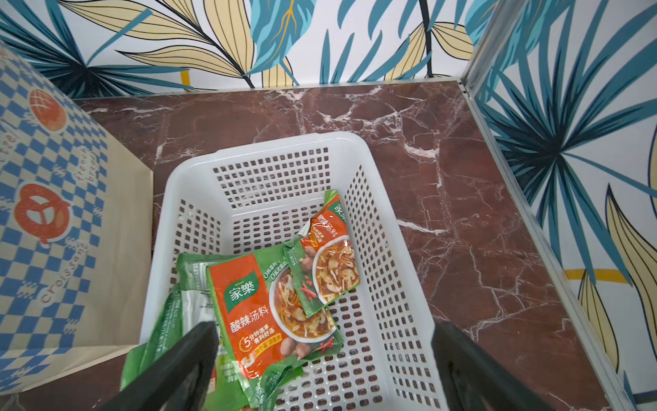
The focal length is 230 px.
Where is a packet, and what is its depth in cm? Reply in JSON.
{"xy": [320, 254], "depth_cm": 32.9}
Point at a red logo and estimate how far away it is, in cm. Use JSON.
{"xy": [49, 224], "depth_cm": 22.0}
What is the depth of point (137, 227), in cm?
34.5
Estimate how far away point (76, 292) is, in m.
0.229
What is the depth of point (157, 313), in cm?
22.5
